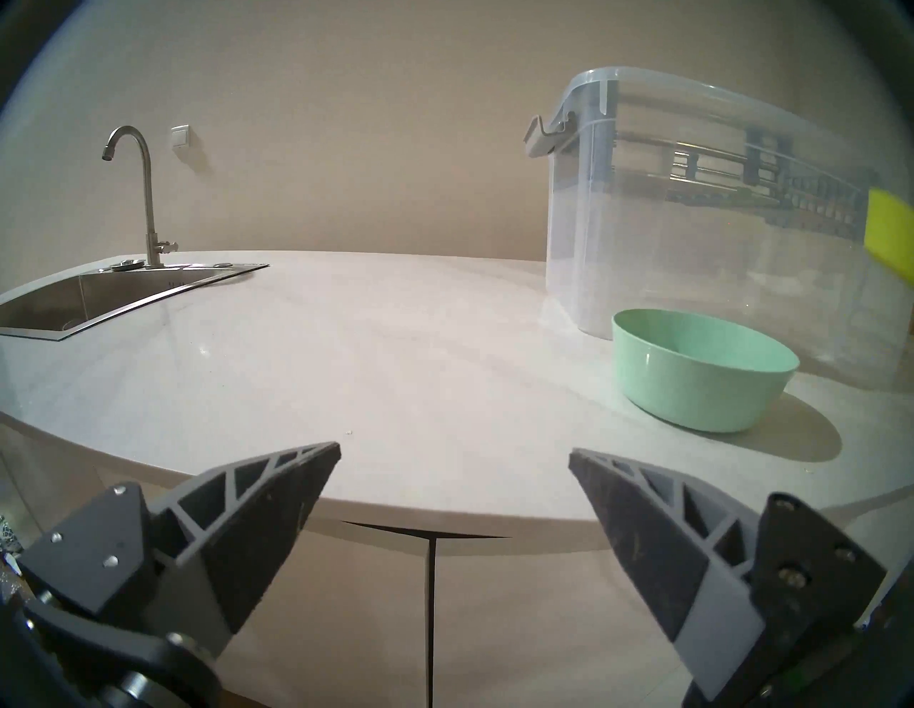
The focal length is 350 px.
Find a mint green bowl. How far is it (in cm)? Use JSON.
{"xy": [702, 372], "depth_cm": 16.5}
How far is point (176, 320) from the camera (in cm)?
33.6
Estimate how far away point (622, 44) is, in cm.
89.3
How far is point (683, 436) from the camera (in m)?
0.184
